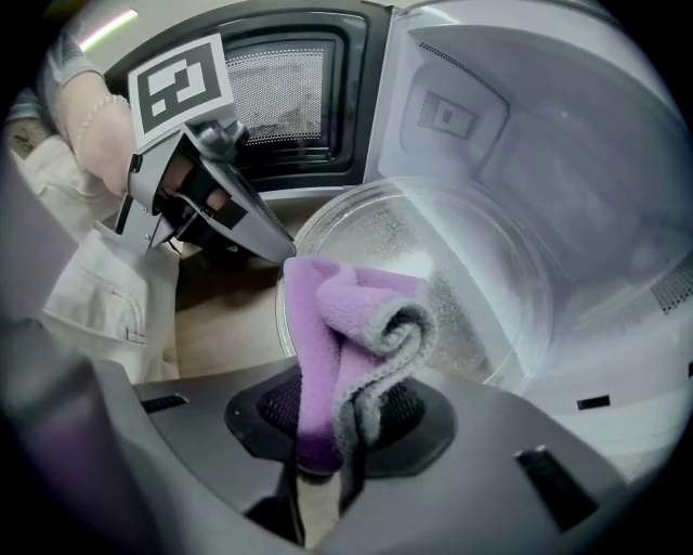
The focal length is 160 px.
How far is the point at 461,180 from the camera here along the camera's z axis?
25.9 centimetres

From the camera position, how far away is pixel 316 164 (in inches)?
7.56

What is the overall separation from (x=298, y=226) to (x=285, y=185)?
0.068 metres

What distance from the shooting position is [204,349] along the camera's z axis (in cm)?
11.7

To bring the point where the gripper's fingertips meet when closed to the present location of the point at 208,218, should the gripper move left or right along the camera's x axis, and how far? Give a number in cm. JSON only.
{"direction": "left", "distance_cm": 8.6}

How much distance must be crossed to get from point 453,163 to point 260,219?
336mm

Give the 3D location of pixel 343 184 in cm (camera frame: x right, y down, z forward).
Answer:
(-0.5, -13.3, 22.4)

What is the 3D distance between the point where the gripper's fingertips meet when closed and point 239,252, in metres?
0.153

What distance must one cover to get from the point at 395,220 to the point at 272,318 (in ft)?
0.520

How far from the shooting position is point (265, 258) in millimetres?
129

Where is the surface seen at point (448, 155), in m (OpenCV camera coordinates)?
(0.183, -0.215, 0.229)

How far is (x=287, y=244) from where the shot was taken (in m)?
0.135

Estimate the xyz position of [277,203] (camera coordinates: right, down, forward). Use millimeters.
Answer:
(-103, -107, 223)

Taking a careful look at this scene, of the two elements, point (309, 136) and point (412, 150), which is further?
point (412, 150)

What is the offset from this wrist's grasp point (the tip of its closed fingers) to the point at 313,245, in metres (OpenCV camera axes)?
(-0.028, -0.084, 0.060)

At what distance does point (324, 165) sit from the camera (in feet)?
0.640

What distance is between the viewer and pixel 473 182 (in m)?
0.260

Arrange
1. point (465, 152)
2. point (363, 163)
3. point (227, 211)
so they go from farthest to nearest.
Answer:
point (465, 152)
point (363, 163)
point (227, 211)

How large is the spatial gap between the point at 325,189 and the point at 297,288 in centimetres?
18.3

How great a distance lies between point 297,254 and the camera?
16.3 centimetres

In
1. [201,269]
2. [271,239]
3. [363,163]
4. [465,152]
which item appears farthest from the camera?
[465,152]

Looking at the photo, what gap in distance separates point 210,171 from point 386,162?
202 mm

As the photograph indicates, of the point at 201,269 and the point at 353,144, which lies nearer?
the point at 201,269

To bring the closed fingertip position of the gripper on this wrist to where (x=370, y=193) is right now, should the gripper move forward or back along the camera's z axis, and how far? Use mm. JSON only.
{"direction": "forward", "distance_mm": 71}

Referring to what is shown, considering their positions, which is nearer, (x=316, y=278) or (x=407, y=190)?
(x=316, y=278)

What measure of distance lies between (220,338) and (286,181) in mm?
206

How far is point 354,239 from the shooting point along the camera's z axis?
0.553 ft
